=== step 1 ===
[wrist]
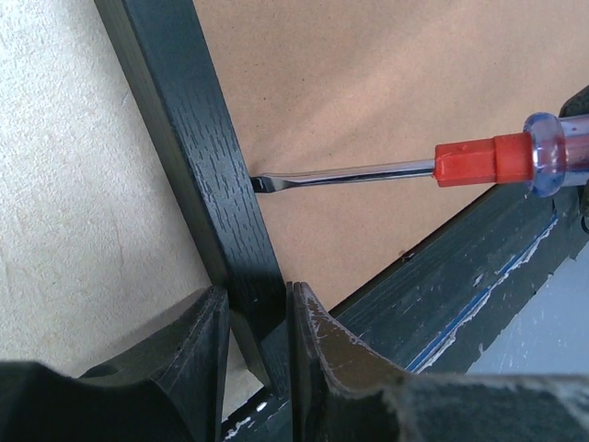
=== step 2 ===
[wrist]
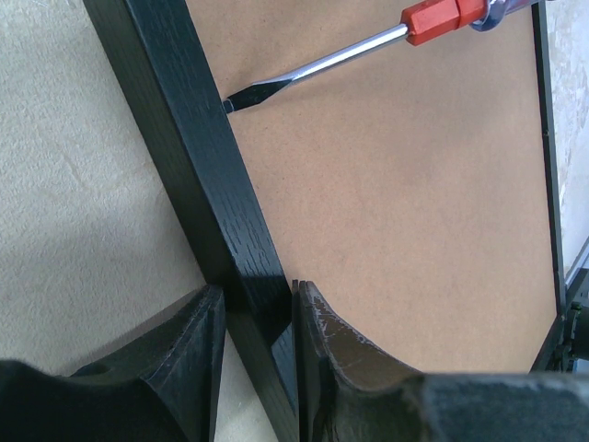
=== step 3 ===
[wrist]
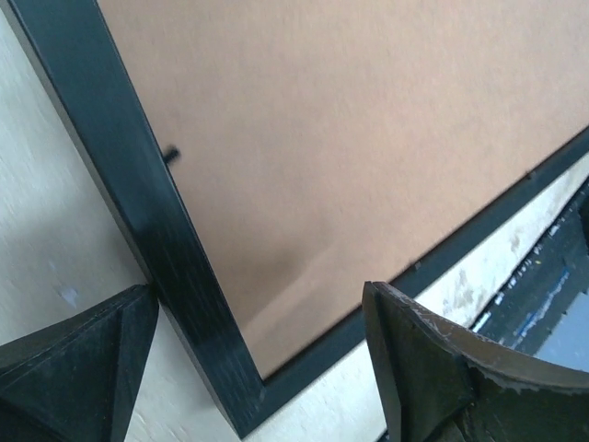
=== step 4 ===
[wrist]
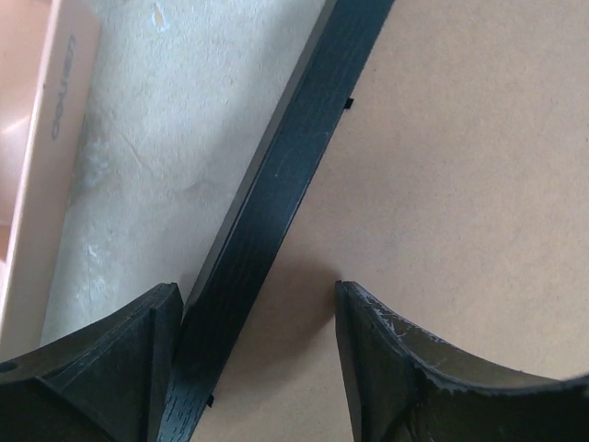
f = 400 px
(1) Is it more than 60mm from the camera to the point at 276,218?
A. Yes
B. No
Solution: A
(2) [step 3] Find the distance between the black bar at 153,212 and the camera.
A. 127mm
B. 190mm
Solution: A
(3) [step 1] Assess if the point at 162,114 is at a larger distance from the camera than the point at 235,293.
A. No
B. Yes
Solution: A
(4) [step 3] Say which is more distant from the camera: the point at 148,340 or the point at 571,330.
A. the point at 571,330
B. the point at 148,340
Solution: A
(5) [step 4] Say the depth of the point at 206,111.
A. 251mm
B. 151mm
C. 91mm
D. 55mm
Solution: B
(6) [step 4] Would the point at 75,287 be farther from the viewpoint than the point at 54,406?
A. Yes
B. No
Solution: A
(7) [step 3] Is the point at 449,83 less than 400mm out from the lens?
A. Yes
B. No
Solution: A
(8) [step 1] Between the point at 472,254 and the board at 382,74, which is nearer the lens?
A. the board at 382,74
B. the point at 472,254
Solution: A
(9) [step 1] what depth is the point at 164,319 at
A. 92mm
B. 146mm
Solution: B
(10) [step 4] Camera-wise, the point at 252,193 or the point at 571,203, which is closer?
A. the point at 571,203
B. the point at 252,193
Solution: B
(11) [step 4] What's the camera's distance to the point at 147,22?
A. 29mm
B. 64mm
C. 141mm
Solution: C
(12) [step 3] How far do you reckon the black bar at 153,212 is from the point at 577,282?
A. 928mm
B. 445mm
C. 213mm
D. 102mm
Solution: B
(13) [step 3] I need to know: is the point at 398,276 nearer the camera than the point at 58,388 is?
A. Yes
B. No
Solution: B
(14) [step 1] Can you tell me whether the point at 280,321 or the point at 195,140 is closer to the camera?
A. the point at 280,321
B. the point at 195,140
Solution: B
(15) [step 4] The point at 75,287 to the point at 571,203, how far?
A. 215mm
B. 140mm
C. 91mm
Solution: A
